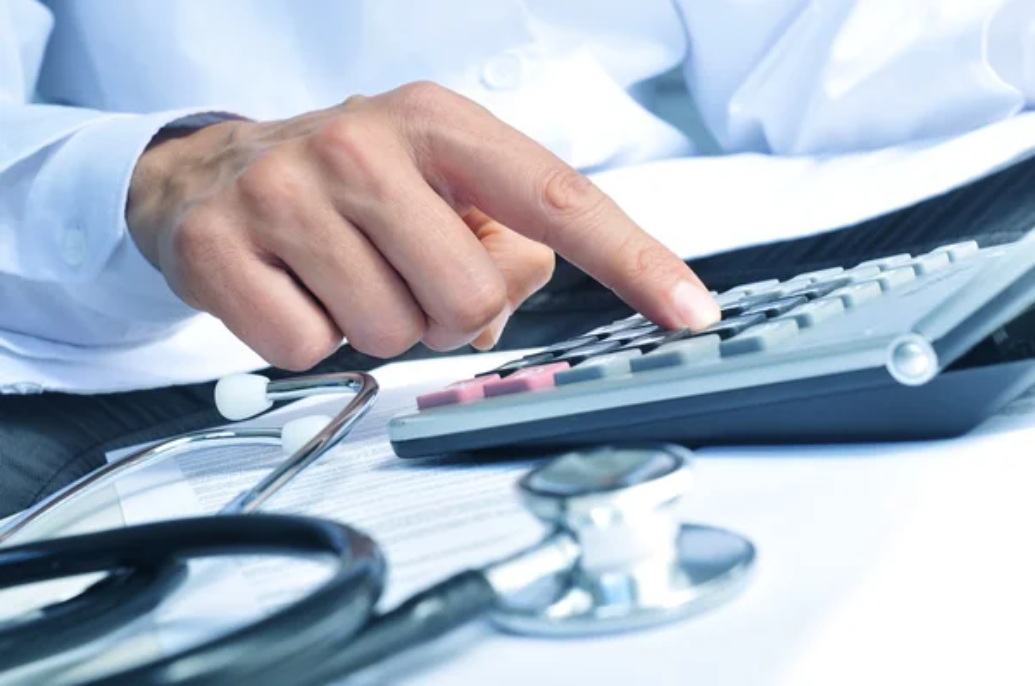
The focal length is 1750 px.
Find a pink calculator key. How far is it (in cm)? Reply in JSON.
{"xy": [526, 380], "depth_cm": 36.4}
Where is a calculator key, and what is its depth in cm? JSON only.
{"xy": [680, 354], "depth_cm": 34.3}
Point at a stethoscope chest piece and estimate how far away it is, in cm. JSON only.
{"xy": [625, 545], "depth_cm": 26.1}
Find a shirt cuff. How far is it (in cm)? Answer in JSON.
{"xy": [102, 218], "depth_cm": 52.5}
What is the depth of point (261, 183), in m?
0.443
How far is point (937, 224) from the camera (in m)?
0.583
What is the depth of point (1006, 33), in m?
0.624
